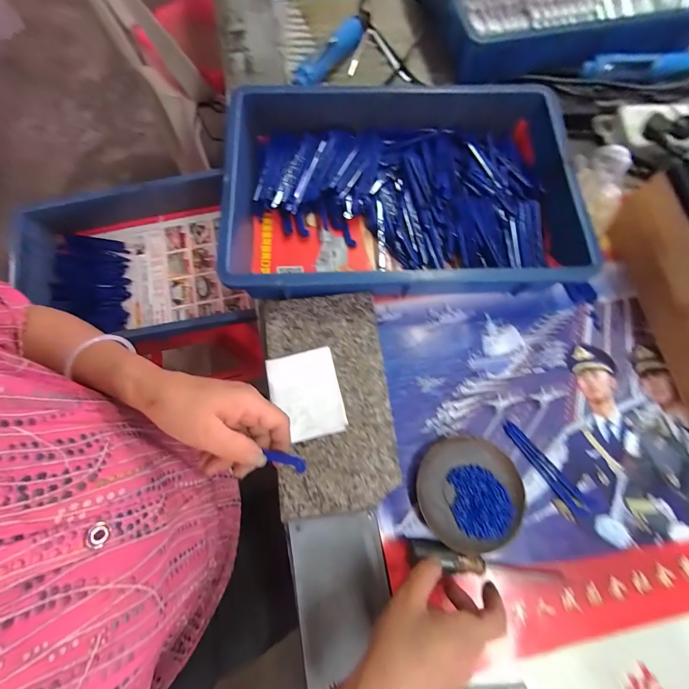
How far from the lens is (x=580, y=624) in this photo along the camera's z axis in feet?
1.024

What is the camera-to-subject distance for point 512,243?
1.338 ft

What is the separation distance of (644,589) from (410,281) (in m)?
0.412

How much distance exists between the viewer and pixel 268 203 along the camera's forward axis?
413 mm

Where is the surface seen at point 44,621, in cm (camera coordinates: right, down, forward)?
(-17.3, 16.0, 17.5)

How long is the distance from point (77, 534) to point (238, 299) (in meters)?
0.435

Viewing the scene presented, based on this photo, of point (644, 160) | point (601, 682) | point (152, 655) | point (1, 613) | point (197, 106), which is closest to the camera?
point (1, 613)

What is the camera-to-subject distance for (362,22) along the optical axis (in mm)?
529

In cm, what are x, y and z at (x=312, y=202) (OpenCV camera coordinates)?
(-4.5, -20.0, 42.8)

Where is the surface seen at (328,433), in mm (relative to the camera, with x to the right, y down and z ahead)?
(-17, 97, 331)

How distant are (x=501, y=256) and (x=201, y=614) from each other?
58.1 cm

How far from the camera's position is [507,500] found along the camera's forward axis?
333mm

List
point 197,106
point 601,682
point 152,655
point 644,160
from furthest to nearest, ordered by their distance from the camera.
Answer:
point 197,106
point 644,160
point 601,682
point 152,655

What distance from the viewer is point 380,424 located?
338 mm

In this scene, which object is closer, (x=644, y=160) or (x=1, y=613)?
(x=1, y=613)

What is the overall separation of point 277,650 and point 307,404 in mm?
363

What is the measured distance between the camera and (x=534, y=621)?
1.019ft

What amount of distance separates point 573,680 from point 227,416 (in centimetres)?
42.5

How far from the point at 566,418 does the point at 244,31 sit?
2.661 feet

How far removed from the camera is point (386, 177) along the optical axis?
0.436 metres

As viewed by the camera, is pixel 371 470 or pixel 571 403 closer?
pixel 371 470

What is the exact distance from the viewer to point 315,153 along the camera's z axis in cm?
42.4

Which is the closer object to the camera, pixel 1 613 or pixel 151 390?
pixel 1 613
